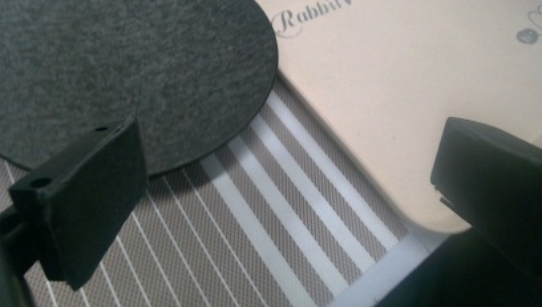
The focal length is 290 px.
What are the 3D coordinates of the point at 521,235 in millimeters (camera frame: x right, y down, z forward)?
(57, 19, 65)

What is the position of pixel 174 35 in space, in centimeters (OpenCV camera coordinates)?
(-7.6, -9.3, 22.6)

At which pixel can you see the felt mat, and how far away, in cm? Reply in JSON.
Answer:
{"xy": [121, 68], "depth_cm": 20.8}

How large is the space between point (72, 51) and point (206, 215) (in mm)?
157

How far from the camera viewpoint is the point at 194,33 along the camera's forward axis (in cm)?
22.7

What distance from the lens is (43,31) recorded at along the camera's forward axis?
0.687ft

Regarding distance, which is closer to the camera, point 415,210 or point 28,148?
point 28,148

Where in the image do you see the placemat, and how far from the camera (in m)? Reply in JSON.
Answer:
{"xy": [269, 214], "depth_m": 0.182}

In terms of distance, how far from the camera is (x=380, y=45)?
0.861 ft

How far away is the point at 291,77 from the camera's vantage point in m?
0.234

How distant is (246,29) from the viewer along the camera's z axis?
0.748 feet

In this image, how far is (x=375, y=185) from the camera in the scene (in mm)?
193

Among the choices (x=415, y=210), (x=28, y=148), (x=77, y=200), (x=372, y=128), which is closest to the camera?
(x=77, y=200)

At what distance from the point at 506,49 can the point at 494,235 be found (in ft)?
0.988

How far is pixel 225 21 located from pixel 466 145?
209 millimetres

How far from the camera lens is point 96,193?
6.6cm

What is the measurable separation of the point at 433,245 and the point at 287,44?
0.627ft

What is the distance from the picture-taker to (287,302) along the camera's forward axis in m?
0.160

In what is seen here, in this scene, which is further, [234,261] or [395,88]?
[395,88]
